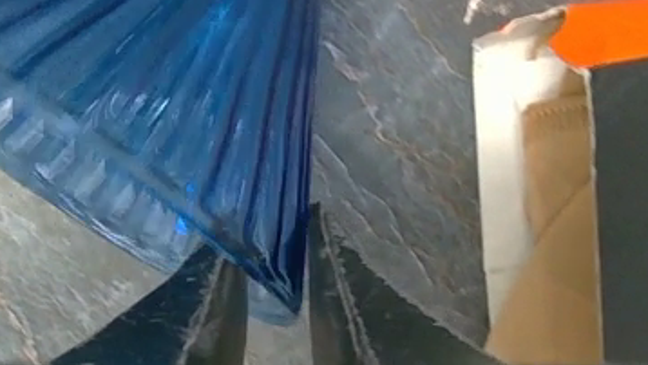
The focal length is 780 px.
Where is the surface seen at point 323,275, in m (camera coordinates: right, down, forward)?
(0.000, 0.013, 0.110)

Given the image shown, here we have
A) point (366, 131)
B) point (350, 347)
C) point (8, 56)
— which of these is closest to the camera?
point (350, 347)

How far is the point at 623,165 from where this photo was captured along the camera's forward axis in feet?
0.497

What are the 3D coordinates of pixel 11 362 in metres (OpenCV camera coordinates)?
(-0.081, 0.047, 0.201)

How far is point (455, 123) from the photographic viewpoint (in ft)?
0.676

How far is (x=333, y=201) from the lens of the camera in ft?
0.675

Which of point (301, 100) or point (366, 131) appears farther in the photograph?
point (366, 131)

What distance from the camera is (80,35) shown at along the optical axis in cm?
14.8

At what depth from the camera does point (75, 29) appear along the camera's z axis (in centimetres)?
14.8

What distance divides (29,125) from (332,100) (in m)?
0.077

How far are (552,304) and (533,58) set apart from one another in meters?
0.062

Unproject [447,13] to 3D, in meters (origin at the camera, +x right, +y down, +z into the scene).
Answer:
(0.031, -0.043, 0.198)

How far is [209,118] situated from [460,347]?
8.0 centimetres

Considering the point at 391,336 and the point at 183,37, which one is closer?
the point at 391,336

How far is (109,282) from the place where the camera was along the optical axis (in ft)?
0.658

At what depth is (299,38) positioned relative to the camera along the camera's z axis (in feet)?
0.537

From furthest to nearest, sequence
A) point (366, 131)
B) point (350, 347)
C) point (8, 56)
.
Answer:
point (366, 131) > point (8, 56) > point (350, 347)

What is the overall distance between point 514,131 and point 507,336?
2.14 inches

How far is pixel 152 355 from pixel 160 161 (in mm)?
70

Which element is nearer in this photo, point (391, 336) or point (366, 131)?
point (391, 336)

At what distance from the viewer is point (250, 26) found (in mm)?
156

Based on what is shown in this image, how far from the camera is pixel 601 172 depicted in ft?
0.495
